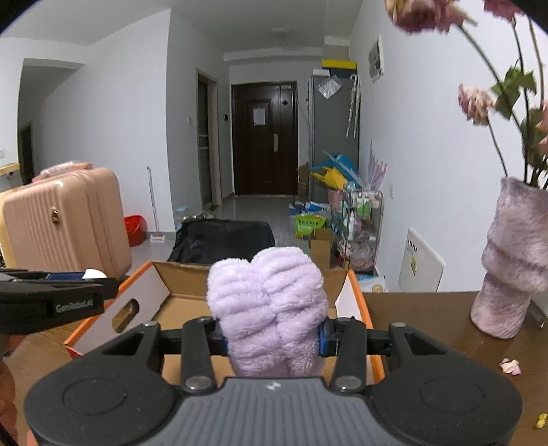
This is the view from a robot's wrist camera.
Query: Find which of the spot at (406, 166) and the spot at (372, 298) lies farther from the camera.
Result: spot at (406, 166)
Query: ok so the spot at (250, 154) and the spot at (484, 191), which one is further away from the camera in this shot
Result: spot at (250, 154)
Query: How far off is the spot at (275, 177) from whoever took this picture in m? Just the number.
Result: 4.59
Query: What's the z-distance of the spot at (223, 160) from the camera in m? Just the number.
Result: 4.15
